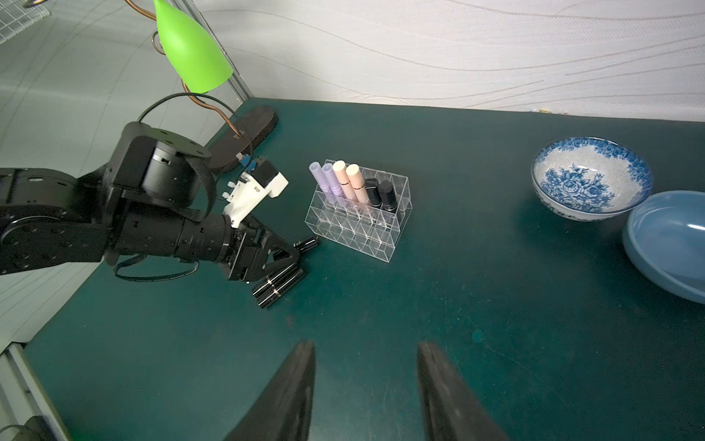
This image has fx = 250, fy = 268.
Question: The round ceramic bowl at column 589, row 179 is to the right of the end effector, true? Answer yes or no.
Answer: Yes

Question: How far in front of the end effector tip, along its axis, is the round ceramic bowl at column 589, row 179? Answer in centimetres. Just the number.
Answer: 25.6

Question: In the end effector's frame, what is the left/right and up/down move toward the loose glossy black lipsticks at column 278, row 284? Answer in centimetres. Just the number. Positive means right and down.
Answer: (-12.9, 17.3)

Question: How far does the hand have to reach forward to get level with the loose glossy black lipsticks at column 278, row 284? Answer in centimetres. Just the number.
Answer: 23.4

